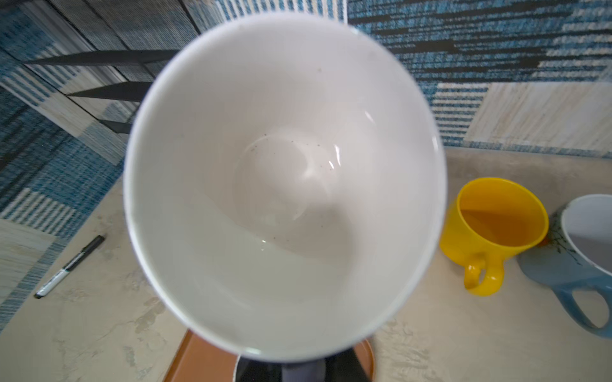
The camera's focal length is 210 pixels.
d_depth(the spot at pixel (x=76, y=203), the spot at pixel (x=441, y=103)) ... 8 inches
the spot at pixel (x=513, y=201) depth from viewpoint ... 10 inches
the spot at pixel (x=97, y=260) z distance from camera ... 18 inches
the spot at pixel (x=404, y=339) compared to the spot at pixel (x=111, y=48), nearer ... the spot at pixel (x=404, y=339)
